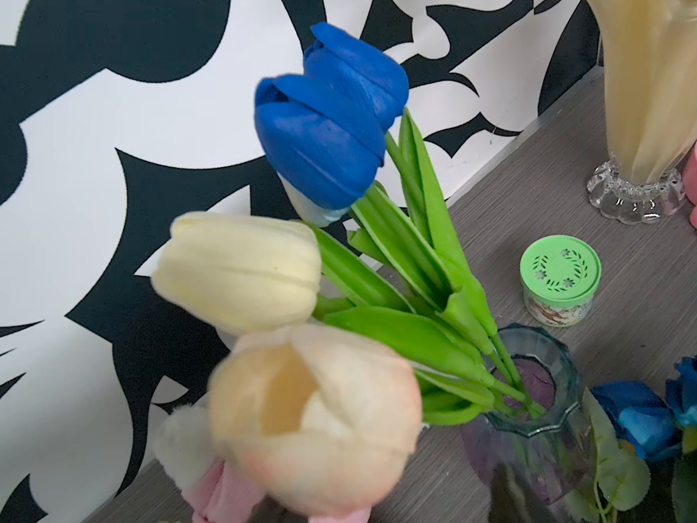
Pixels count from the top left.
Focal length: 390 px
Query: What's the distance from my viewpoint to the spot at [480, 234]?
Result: 44.2 centimeters
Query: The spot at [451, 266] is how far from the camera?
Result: 18.2 centimeters
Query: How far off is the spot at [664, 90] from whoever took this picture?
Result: 26.8 centimeters
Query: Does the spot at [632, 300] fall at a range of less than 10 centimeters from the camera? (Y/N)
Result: N
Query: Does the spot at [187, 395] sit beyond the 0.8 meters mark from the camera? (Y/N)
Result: N
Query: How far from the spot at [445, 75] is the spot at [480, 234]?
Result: 16.9 centimeters
